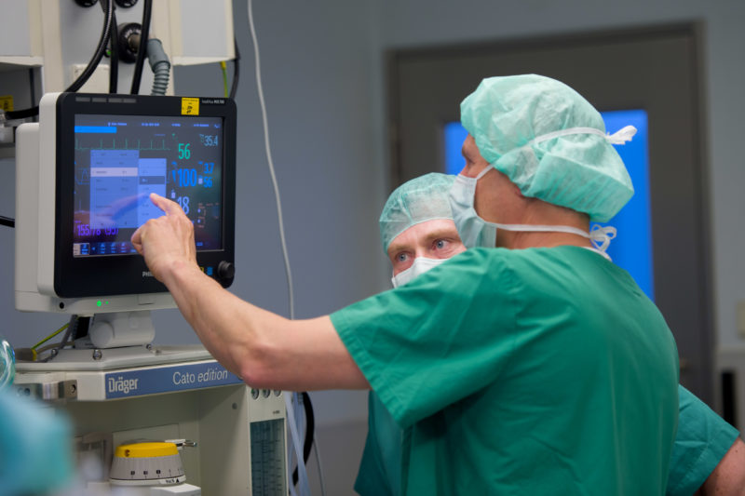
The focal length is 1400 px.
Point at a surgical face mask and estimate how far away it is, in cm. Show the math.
Pixel: (489, 231)
Edges: (452, 208), (608, 244)
Apparent size = √((608 − 452)² + (244 − 208)²) = 160 px
Actual size ≈ 26.2 cm
Distance from the camera = focal length × actual size / apparent size = 1400 × 26.2 / 160 = 229.2 cm
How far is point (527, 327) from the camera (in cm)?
208.1
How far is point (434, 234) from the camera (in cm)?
276.5
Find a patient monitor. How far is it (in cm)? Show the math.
Pixel: (114, 201)
Edges: (56, 313), (179, 97)
Apparent size = √((179 − 56)² + (313 − 97)²) = 249 px
Actual size ≈ 41.7 cm
Distance from the camera = focal length × actual size / apparent size = 1400 × 41.7 / 249 = 234.5 cm
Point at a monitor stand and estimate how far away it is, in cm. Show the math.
Pixel: (118, 346)
Edges: (16, 365), (200, 344)
Apparent size = √((200 − 16)² + (365 − 344)²) = 185 px
Actual size ≈ 31.4 cm
Distance from the camera = focal length × actual size / apparent size = 1400 × 31.4 / 185 = 237.6 cm
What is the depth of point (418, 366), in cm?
208.8
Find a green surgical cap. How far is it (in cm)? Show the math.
Pixel: (548, 156)
Edges: (477, 87), (624, 203)
Apparent size = √((624 − 477)² + (203 − 87)²) = 187 px
Actual size ≈ 30.0 cm
Distance from the camera = focal length × actual size / apparent size = 1400 × 30.0 / 187 = 224.6 cm
